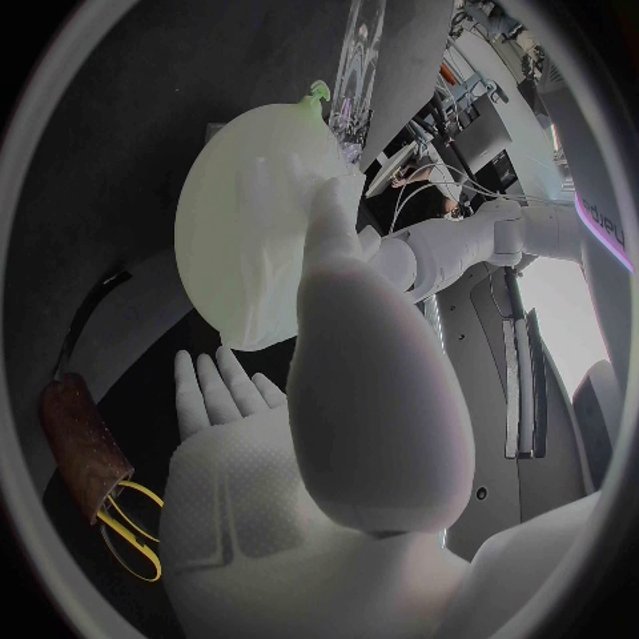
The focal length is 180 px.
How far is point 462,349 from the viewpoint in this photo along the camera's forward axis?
149.3 centimetres

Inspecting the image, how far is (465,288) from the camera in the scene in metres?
1.911

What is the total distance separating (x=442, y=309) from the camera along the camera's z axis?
2.155m

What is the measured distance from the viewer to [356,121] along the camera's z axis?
216mm

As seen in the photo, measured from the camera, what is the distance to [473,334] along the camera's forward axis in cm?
144.7

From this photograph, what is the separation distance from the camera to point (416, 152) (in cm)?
107.8

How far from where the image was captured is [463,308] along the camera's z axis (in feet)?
5.821

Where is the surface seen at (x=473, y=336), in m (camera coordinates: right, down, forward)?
(1.667, 0.144, 1.439)

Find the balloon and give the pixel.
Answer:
(260, 226)

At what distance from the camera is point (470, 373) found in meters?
1.262

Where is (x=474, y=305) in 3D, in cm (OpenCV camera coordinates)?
(189.5, -12.8, 161.5)
